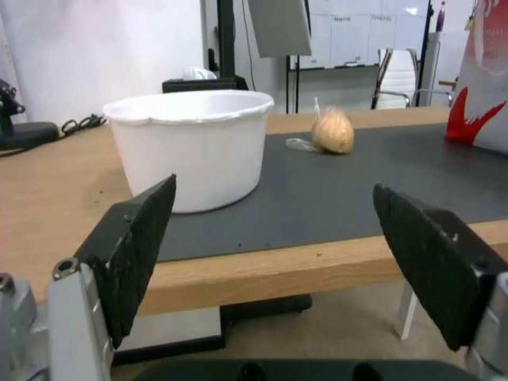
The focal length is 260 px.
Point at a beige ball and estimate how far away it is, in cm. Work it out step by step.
Location: (332, 128)
Edge pixels: (313, 125), (353, 134)
Apparent span = √((353 − 313)² + (134 − 125)²) = 41 px
Physical span ≈ 7.5 cm
Distance from the camera = focal length × physical span / apparent span = 260 × 7.5 / 41 = 47.6 cm
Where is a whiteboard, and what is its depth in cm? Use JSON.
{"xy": [350, 29], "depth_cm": 273.0}
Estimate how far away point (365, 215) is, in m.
0.301
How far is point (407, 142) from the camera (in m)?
0.551
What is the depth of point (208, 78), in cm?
74.2
